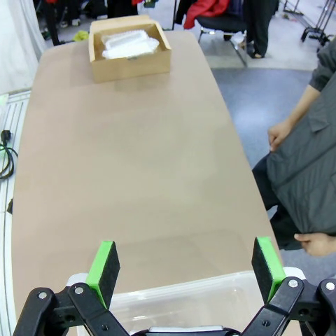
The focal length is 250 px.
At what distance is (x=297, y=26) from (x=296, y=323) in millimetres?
3680

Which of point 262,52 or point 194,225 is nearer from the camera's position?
point 194,225

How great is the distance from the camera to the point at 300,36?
8.880 ft

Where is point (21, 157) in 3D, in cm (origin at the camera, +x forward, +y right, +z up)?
(60.8, -39.1, 2.8)

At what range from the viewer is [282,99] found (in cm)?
202.5

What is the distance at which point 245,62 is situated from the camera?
2237 millimetres

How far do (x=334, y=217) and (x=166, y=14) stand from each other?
2761 millimetres

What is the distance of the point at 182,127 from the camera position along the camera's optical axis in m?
0.67

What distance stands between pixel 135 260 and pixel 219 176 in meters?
0.27

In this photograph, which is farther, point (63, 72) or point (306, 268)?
point (306, 268)

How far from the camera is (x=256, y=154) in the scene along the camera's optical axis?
1.72 m

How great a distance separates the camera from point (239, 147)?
2.105ft

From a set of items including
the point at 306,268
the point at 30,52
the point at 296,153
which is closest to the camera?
the point at 296,153

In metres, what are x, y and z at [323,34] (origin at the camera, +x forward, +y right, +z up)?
(2.556, 1.983, 1.764)

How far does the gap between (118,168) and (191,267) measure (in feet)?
0.93

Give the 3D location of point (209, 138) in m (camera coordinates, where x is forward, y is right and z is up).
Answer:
(0.654, 0.107, 0.075)

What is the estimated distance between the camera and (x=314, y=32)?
253.7 centimetres

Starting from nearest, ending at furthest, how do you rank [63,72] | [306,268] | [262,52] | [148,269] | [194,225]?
1. [148,269]
2. [194,225]
3. [63,72]
4. [306,268]
5. [262,52]

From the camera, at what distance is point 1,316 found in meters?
0.51

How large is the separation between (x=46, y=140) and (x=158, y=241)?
40.3 centimetres

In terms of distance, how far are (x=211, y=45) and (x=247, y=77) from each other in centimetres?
55.1

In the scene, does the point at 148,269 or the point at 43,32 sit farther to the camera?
the point at 43,32

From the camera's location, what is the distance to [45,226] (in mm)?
521
